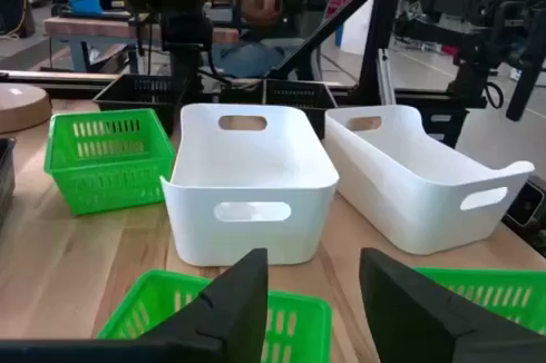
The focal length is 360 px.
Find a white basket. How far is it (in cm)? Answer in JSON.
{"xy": [432, 198], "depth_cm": 30.3}
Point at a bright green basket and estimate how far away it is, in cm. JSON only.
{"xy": [534, 296], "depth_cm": 24.9}
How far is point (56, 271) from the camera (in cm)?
28.5
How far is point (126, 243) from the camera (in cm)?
32.0
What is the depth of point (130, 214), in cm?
35.6
